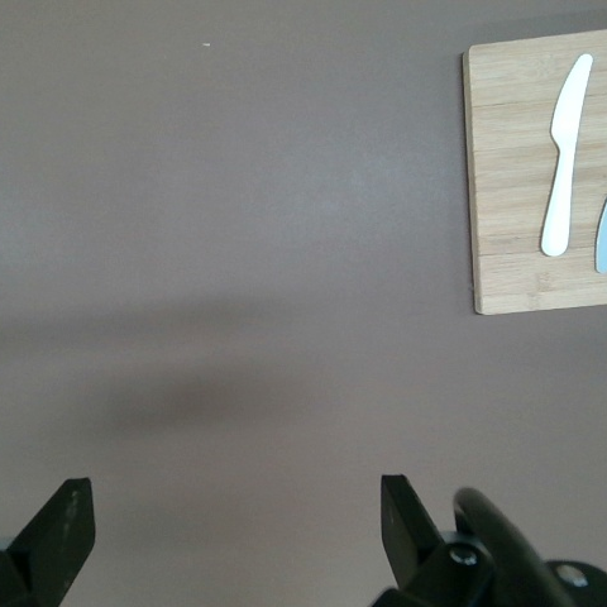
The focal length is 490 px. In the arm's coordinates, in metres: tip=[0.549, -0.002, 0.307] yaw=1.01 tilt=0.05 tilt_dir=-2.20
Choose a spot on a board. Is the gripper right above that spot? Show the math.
Board: at (514, 79)
Spot straight below the gripper: (268, 331)
Error right in the image ≈ 0.216 m
Error up in the image ≈ 0.224 m
Image right, in the arm's axes = (cos(yaw), sin(yaw)) = (cos(1.01), sin(1.01)) = (0.532, 0.847)
Image up, in the arm's axes = (-sin(yaw), cos(yaw)) = (-0.847, 0.532)
Move = error right × image right + error up × image up = 0.216 × (0.532, 0.847) + 0.224 × (-0.847, 0.532) = (-0.075, 0.302) m
New position = tip + move = (0.549, -0.002) + (-0.075, 0.302) = (0.474, 0.300) m
Distance to move = √((-0.075)² + 0.302²) = 0.311 m
Lined up (within 0.02 m)? 0.311 ≥ 0.02, so no
